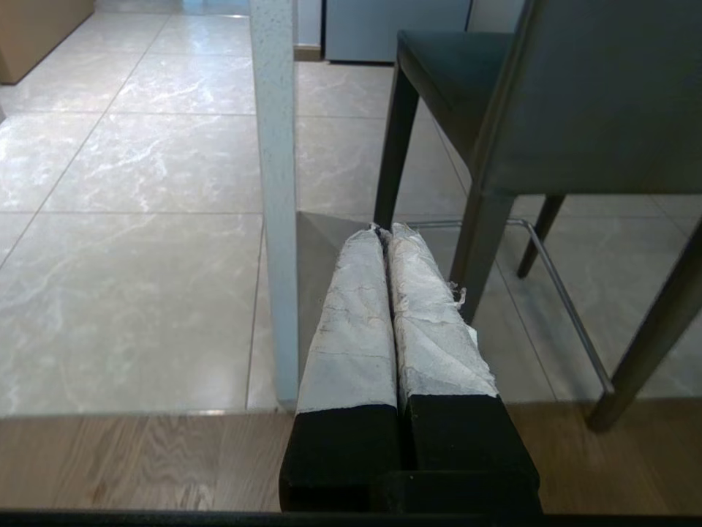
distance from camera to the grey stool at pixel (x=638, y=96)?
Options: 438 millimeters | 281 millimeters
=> 438 millimeters
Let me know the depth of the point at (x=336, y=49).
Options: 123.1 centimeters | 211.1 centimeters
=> 211.1 centimeters
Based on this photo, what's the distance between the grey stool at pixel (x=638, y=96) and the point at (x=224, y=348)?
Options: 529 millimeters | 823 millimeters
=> 823 millimeters
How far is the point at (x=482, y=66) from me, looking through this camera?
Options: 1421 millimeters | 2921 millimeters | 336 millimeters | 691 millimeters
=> 691 millimeters
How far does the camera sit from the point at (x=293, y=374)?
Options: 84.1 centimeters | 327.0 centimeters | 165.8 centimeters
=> 84.1 centimeters
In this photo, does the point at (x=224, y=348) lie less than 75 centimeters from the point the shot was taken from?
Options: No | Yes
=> No
